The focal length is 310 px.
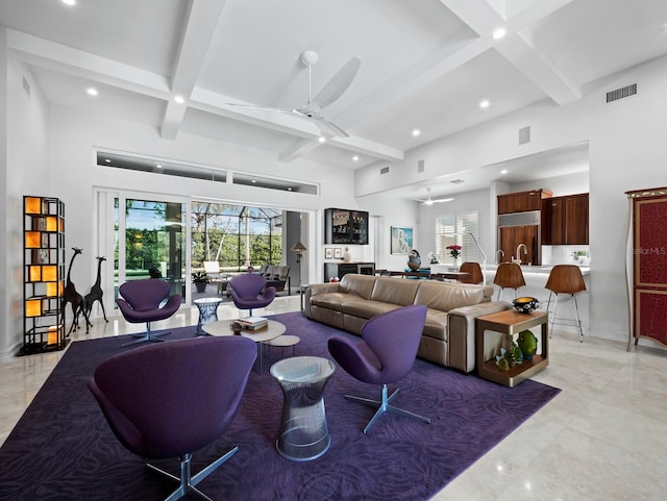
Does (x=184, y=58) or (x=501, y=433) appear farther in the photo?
(x=184, y=58)

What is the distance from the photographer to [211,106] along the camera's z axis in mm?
4809

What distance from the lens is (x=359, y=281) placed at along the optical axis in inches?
214

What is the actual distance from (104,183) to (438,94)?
5966 millimetres

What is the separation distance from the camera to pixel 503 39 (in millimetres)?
3361

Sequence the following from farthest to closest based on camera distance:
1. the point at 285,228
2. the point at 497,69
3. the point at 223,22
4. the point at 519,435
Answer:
the point at 285,228 → the point at 497,69 → the point at 223,22 → the point at 519,435

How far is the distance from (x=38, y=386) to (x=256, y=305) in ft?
8.62

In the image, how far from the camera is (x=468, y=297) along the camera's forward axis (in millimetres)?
3803

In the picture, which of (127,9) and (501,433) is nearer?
(501,433)

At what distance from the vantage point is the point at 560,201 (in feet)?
23.1

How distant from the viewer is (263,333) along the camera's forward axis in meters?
3.19

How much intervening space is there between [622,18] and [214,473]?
5.48 metres

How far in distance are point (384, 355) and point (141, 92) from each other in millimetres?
4782

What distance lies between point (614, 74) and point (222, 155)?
6.90m

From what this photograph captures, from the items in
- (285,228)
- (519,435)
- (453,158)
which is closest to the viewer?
(519,435)

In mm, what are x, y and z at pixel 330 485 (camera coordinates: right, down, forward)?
(-14, 1255, 1665)

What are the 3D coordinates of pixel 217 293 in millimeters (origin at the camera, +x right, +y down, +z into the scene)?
(-3506, 1289, 9430)

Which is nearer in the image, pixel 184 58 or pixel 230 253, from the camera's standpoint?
pixel 184 58

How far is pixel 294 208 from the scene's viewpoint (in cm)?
825

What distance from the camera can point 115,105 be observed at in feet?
17.2

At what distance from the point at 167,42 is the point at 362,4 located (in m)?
2.29

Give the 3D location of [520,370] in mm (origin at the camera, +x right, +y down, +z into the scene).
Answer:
(1786, 1145, 2984)

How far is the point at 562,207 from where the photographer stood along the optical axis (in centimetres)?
702
